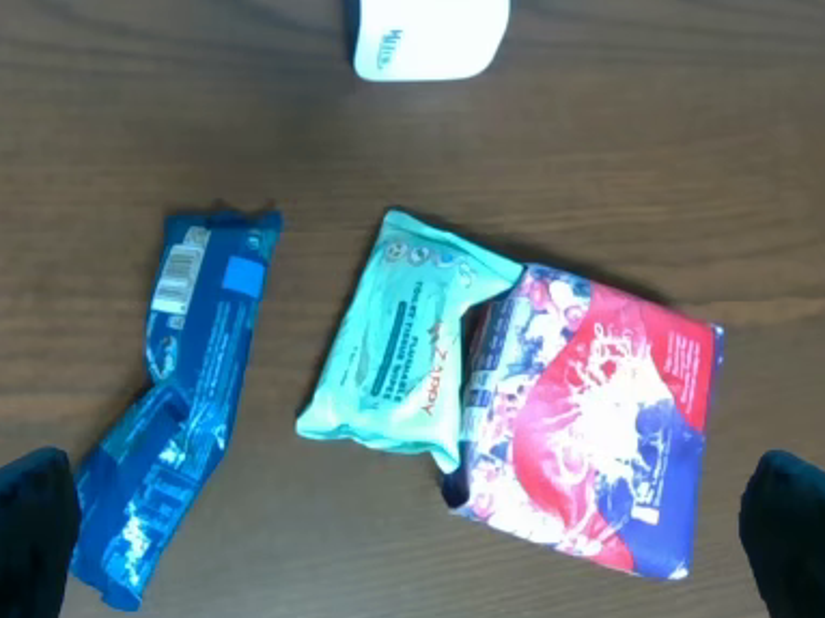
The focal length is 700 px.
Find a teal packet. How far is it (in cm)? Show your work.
Position in the image: (388, 405)
Edges: (375, 449), (465, 241)
Apparent size = √((465 − 375)² + (449 − 241)²) = 227 px
True size ≈ 11.5 cm
Depth = focal length × true size / apparent size = 700 × 11.5 / 227 = 35.5 cm
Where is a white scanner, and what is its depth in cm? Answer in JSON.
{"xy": [431, 7], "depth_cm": 38.6}
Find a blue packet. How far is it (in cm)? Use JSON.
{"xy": [154, 459], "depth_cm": 30.8}
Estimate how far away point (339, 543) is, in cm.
34.5
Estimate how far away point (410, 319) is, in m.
0.346
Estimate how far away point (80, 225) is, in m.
0.365
